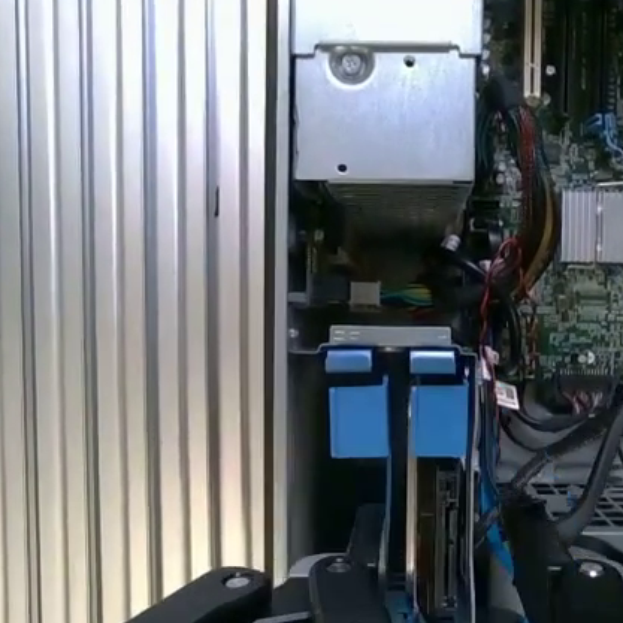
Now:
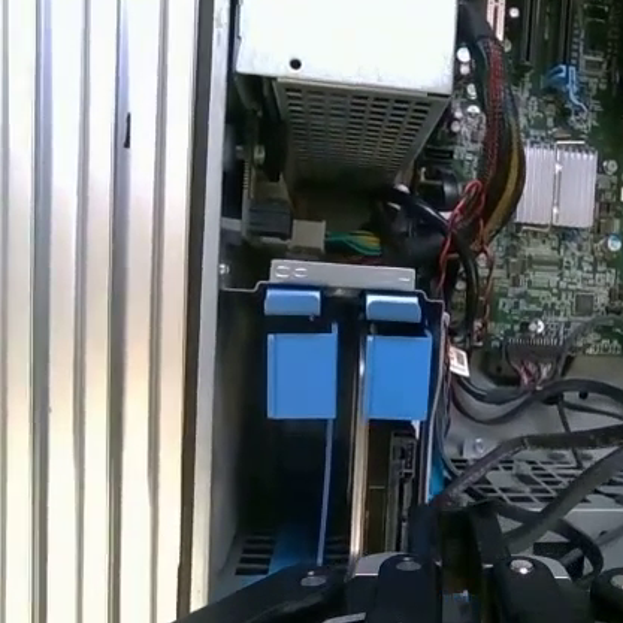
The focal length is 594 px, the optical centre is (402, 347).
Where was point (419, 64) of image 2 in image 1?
[443, 161]
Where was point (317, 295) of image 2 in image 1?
[368, 354]
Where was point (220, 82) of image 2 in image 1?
[283, 188]
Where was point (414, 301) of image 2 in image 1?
[450, 355]
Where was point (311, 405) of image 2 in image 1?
[367, 446]
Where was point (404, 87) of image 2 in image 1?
[432, 178]
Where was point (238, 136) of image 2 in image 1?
[301, 223]
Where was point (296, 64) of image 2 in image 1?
[343, 168]
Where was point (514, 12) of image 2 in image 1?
[550, 70]
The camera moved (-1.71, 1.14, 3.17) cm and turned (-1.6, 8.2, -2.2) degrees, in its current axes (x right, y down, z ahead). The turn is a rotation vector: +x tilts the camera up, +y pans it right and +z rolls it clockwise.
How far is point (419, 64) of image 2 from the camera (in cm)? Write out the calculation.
In image 1: (443, 161)
Lens distortion: small
Corrected for the turn = (443, 161) rotated by (1.6, -8.2, 2.2) degrees = (365, 143)
Parallax in y = 143 - 64 = 79 px
Pixels from centre = 143 - 347 = -204 px
Depth = (focal length × move down - pixels from centre × move ahead) / parallax = (594 × 1.14 - (-204) × 3.17) / 79 = (677.16 - (-646.68)) / 79 = 1323.84 / 79 = 16.8 cm
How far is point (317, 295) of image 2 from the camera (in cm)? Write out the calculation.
In image 1: (368, 354)
Lens distortion: small
Corrected for the turn = (368, 354) rotated by (1.6, -8.2, 2.2) degrees = (281, 334)
Parallax in y = 334 - 295 = 39 px
Pixels from centre = 334 - 347 = -13 px
Depth = (focal length × move down - pixels from centre × move ahead) / parallax = (594 × 1.14 - (-13) × 3.17) / 39 = (677.16 - (-41.21)) / 39 = 718.37 / 39 = 18.4 cm
